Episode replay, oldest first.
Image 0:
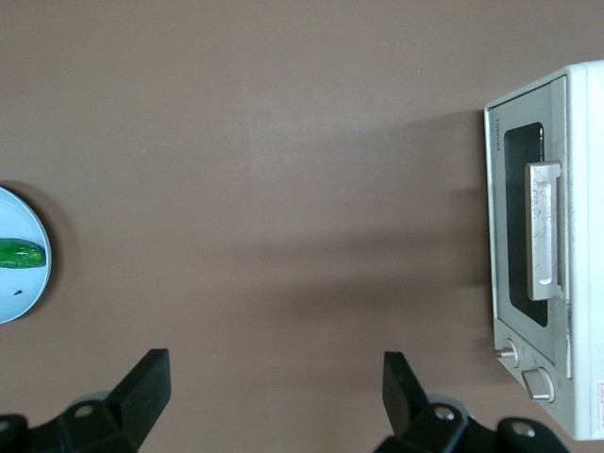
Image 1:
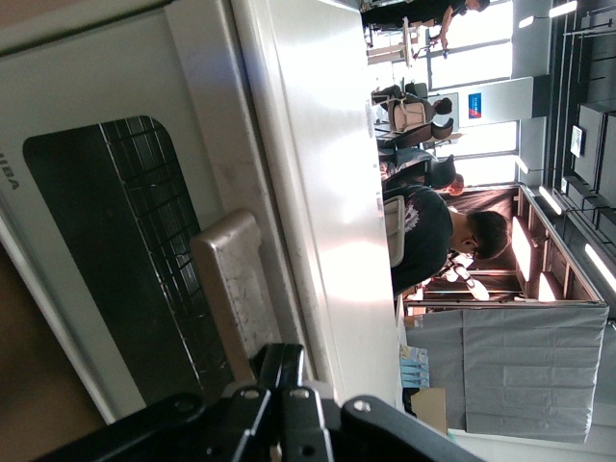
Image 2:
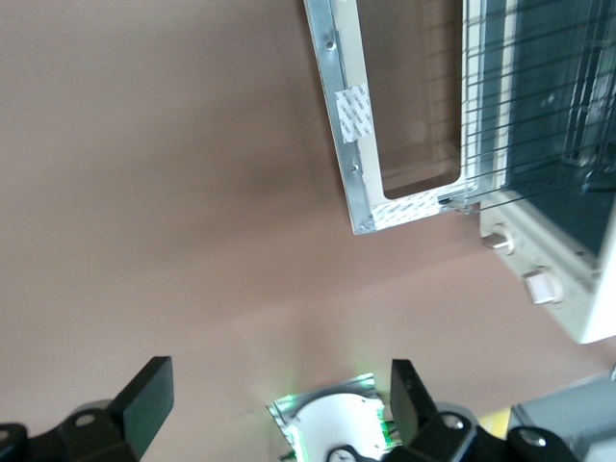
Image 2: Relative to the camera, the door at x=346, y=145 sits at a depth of 36 centimeters.
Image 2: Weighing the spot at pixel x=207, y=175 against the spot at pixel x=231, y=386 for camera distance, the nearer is the spot at pixel x=207, y=175.
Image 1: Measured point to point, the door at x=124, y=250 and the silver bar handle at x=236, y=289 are 11 centimeters apart.
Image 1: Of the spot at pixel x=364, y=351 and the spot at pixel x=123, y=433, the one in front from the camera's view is the spot at pixel x=123, y=433.
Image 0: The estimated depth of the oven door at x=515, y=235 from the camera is 44 centimeters.
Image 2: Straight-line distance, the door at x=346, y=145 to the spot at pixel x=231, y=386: 45 centimeters.
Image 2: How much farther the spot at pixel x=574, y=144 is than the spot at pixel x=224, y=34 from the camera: 8 centimeters.
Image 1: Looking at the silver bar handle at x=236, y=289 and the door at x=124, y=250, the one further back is the door.
